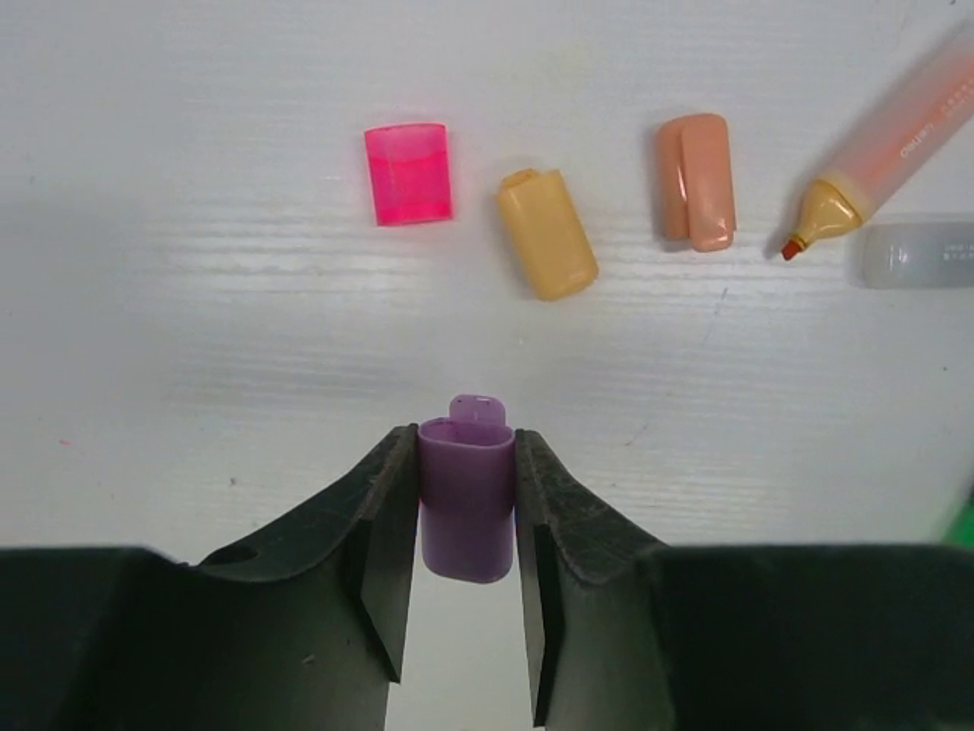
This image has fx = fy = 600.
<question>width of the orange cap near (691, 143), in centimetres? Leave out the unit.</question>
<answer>2.2</answer>
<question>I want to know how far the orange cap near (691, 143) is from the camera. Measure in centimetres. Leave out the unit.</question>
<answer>19.1</answer>
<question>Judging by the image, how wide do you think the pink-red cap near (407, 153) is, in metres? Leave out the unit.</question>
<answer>0.025</answer>
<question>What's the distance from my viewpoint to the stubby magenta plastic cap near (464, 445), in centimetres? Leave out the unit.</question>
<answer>13.2</answer>
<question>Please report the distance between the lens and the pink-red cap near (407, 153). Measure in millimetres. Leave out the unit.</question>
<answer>192</answer>
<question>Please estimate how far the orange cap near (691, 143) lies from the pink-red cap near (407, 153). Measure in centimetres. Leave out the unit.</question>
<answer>9.2</answer>
